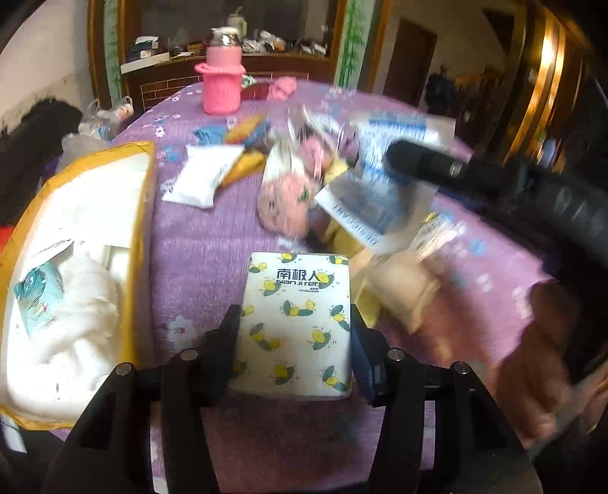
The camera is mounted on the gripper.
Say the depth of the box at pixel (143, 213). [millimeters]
153 mm
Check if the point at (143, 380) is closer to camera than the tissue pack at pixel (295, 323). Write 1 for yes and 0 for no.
1
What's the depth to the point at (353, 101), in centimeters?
52.6 cm
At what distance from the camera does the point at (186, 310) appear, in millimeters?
139 mm
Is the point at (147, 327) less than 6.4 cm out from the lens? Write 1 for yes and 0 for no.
0
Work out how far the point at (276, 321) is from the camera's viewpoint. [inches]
4.0 in
